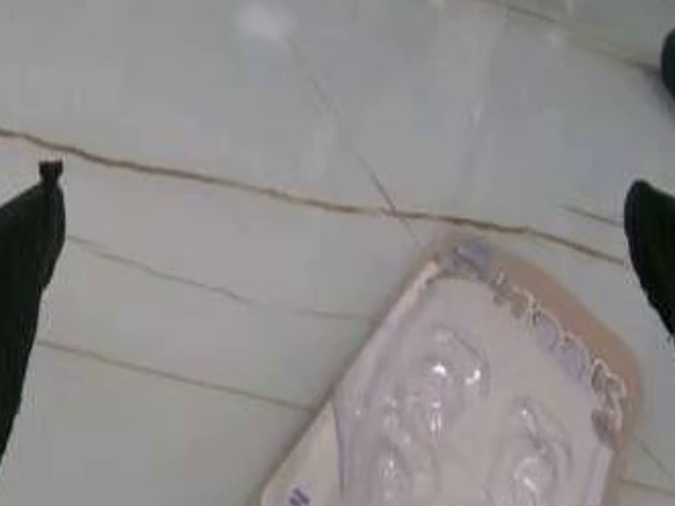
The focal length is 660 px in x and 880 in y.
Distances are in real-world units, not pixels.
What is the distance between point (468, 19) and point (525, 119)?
0.362 ft

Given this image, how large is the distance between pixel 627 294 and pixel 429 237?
11.1cm

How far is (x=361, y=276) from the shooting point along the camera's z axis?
1.066 feet

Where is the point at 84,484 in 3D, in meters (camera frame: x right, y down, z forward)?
(-0.087, 0.059, 0.223)

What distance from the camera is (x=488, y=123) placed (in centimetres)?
44.8

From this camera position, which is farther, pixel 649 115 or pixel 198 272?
pixel 649 115

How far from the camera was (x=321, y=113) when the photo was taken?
399 millimetres

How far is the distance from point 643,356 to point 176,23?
303mm

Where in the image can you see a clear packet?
(455, 443)

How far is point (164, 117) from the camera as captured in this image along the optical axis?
354 mm

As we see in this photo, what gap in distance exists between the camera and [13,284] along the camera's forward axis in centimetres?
9.1

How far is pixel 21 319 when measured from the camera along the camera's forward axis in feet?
0.31

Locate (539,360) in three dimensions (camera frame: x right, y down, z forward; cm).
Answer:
(9.3, 3.7, 32.3)

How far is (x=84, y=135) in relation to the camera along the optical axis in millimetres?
327

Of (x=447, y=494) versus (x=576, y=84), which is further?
(x=576, y=84)

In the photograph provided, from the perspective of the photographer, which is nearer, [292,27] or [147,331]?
[147,331]

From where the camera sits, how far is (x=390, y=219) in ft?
1.17

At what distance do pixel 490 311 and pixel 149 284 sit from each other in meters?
0.16
